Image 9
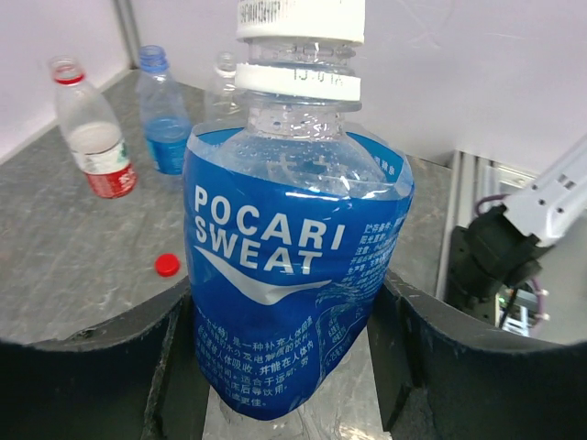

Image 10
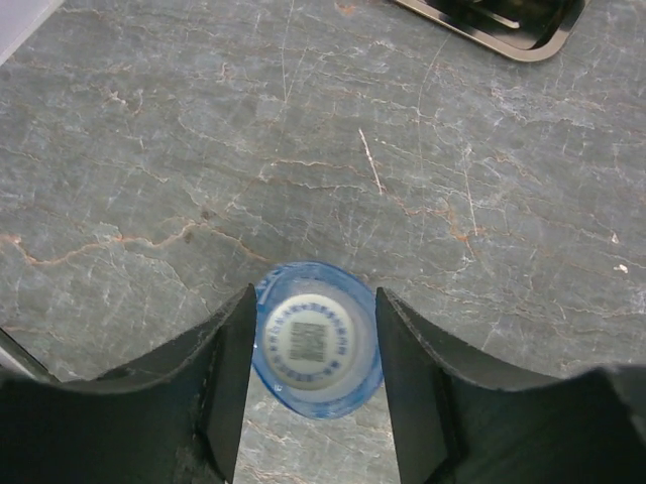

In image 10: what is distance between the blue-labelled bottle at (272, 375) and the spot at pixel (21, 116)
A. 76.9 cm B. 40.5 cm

B

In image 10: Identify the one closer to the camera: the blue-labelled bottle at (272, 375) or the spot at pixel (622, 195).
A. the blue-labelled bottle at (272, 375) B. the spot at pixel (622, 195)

A

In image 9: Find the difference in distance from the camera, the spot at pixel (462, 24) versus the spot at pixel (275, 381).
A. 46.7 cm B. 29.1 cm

A

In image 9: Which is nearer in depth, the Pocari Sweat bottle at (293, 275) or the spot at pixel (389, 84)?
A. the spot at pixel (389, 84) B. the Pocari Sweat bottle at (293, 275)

B

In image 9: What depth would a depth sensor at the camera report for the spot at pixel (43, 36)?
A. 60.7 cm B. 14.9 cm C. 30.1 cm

A

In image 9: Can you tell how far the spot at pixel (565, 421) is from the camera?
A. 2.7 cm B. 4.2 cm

B

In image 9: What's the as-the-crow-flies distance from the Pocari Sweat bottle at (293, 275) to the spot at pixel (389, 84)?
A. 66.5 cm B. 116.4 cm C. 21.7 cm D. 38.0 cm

A

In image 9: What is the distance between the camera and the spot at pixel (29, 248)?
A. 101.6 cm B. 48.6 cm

B

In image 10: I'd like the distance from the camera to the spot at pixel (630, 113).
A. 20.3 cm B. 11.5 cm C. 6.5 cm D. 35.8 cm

D

